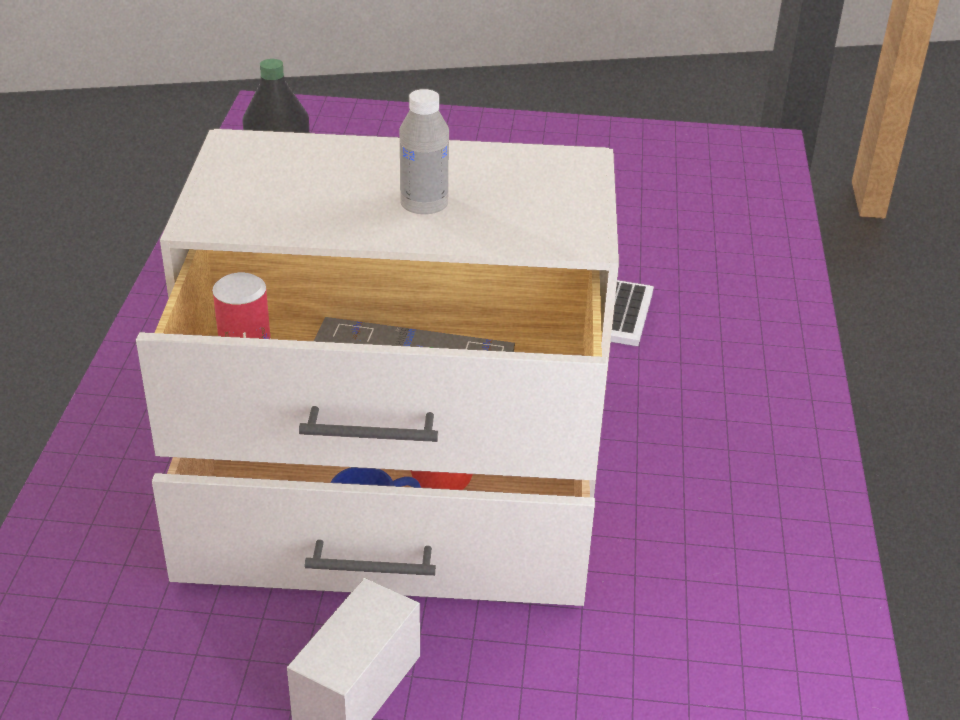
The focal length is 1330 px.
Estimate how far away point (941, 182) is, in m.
3.37
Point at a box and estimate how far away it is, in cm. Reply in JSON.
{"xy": [356, 656], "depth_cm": 124.7}
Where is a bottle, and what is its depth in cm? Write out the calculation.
Location: (424, 155)
Opposite edges: (424, 89), (424, 213)
Size in pixels = 213 − 89 = 124 px
True size ≈ 13.1 cm
Distance from the camera = focal length × true size / size in pixels = 1330 × 13.1 / 124 = 140.5 cm
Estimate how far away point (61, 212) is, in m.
3.16
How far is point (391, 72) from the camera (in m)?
3.79
